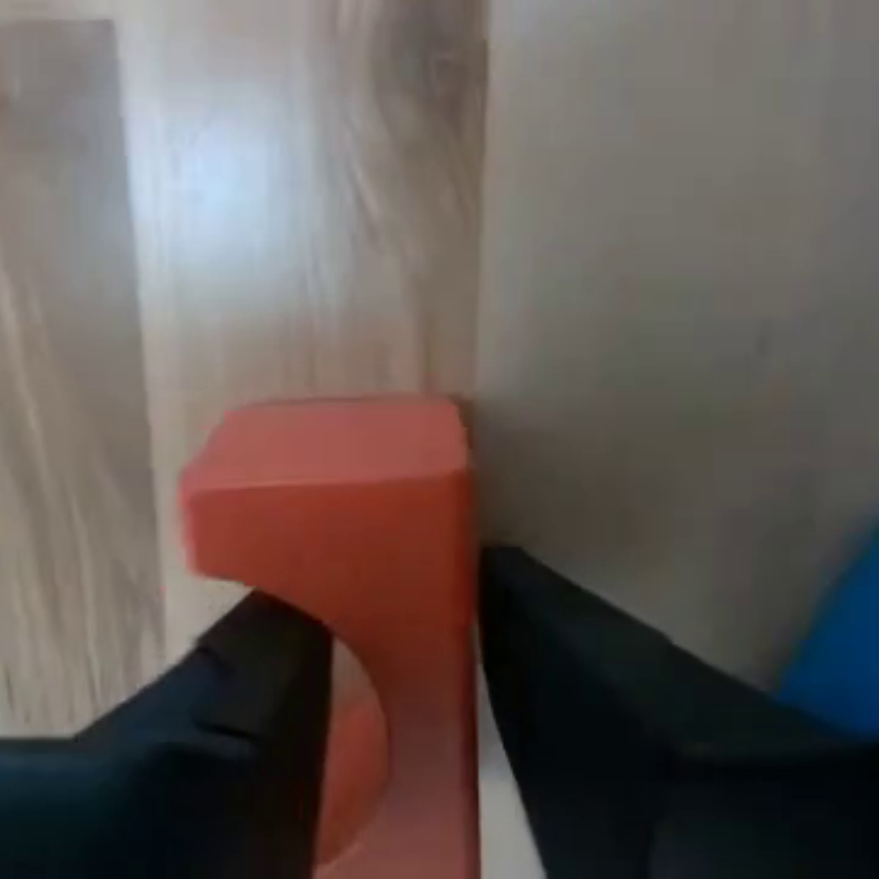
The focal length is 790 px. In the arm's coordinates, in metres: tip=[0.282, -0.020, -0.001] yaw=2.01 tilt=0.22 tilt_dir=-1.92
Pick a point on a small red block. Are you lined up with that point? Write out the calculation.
Small red block: pixel (335, 499)
Spot straight below the gripper: (403, 584)
Gap right in the image ≈ -0.004 m
Gap up in the image ≈ 0.022 m
Image right, in the arm's axes = (cos(yaw), sin(yaw)) = (cos(2.01), sin(2.01)) = (-0.425, 0.905)
Image up, in the arm's axes = (-sin(yaw), cos(yaw)) = (-0.905, -0.425)
Move = gap right × image right + gap up × image up = -0.004 × (-0.425, 0.905) + 0.022 × (-0.905, -0.425) = (-0.018, -0.013) m
Target = tip + move = (0.282, -0.020) + (-0.018, -0.013) = (0.264, -0.033) m
Distance to move = √((-0.018)² + (-0.013)²) = 0.022 m
Lined up (within 0.02 m)? 0.022 ≥ 0.02, so no
